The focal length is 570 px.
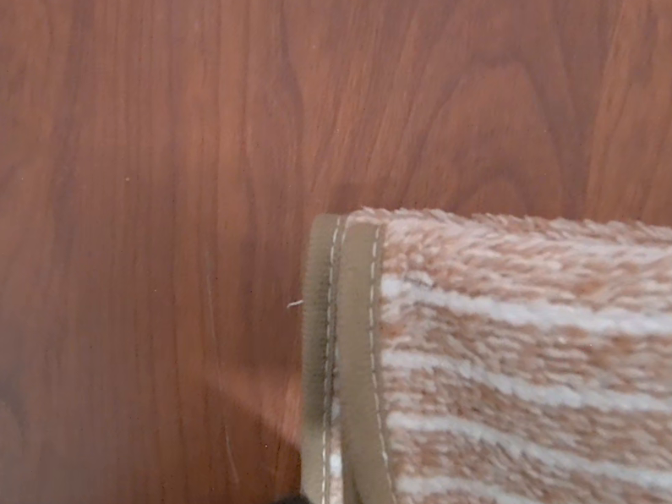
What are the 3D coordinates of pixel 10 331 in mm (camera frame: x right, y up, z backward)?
(-94, -22, -175)

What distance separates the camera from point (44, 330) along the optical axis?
0.172 meters

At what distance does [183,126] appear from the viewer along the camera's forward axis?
0.526 ft

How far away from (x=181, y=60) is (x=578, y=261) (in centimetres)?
11.5

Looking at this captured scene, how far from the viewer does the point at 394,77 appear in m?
0.145

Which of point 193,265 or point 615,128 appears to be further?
point 193,265

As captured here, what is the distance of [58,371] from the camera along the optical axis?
171mm

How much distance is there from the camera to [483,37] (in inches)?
5.47

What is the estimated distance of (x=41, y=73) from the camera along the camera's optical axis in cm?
17.2

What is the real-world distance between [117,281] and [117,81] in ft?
0.170

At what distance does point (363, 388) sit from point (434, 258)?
3.5 cm

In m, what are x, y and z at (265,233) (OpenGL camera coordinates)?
(-0.018, 0.004, -0.154)

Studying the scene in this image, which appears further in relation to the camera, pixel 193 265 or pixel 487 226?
pixel 193 265

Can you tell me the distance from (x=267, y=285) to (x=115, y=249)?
4.6 cm

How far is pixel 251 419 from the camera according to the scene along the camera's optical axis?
155 mm

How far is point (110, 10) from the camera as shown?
0.166 meters

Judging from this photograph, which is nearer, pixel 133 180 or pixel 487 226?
pixel 487 226

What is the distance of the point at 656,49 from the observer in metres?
0.128

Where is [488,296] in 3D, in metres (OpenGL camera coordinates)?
(0.036, -0.010, -0.131)

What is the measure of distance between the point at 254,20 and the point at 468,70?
0.058 m
